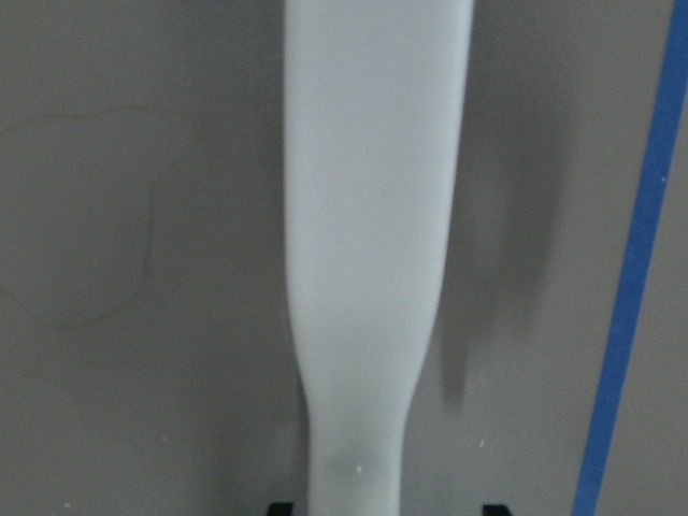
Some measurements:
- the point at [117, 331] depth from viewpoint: 172 mm
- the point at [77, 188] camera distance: 159 mm
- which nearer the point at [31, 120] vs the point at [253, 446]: the point at [31, 120]
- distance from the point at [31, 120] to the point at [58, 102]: 10 mm
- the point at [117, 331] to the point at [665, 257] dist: 195 mm
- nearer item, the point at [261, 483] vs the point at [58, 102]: the point at [58, 102]
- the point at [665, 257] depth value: 177 mm
